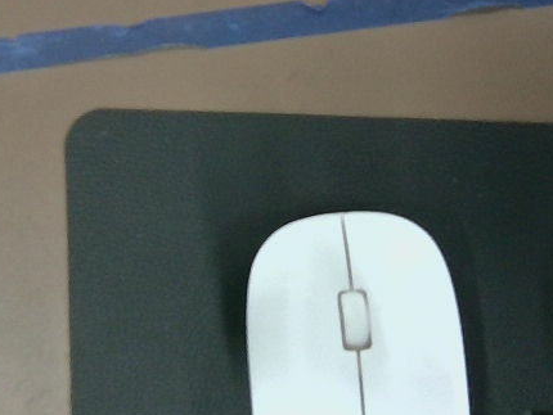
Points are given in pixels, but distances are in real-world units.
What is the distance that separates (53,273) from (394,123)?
0.110 meters

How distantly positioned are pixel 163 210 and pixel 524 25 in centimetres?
11.9

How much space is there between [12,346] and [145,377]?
0.041m

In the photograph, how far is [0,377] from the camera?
0.182m

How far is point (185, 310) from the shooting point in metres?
0.181

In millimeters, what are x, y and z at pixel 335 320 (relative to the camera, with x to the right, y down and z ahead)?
(17, 32, 169)

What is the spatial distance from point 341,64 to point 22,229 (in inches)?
4.16

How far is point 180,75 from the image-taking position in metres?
0.175

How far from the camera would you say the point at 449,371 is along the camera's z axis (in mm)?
170

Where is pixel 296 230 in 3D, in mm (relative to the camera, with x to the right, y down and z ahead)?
(6, 7, 170)

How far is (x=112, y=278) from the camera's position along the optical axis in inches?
7.07

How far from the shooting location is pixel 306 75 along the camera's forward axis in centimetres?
17.5

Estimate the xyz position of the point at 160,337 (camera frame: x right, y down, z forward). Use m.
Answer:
(-0.035, 0.039, 0.181)

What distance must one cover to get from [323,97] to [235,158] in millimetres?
31

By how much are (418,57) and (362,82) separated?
18mm

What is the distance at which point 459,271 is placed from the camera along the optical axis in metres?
0.180

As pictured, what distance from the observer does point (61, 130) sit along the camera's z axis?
17.6 cm

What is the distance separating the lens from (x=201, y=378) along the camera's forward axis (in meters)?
0.183
